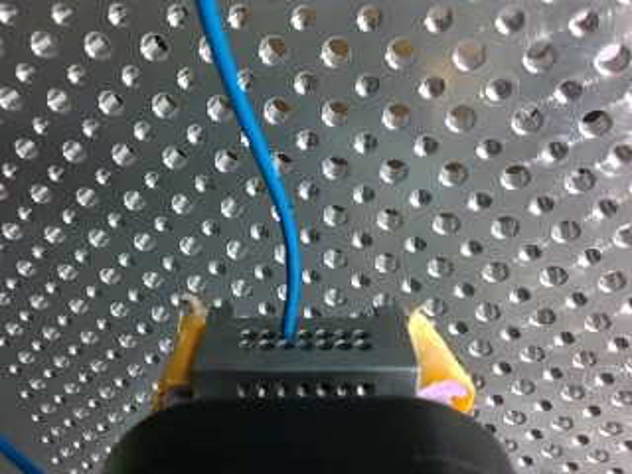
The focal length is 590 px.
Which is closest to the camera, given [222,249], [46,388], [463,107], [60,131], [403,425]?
[403,425]

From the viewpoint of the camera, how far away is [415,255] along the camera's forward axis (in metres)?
0.228

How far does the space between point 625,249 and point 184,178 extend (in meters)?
0.160

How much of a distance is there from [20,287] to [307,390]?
8.42 inches

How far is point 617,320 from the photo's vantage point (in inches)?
9.08

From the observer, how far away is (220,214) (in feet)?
0.758

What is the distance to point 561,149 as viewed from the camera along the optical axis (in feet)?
0.643

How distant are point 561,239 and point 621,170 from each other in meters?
0.031

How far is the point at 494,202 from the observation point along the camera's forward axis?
0.688ft

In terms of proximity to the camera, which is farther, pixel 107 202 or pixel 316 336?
pixel 107 202

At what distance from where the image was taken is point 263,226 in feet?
0.760

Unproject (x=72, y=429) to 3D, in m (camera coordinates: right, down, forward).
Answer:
(-0.139, 0.110, 0.334)

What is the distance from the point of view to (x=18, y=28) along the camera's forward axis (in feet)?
0.656

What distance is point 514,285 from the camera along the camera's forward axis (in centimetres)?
22.9

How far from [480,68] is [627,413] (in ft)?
0.551

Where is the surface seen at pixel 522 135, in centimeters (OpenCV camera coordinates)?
(6.6, -3.3, 19.5)

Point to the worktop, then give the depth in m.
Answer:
(516, 198), 0.208 m

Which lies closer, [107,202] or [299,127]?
[299,127]
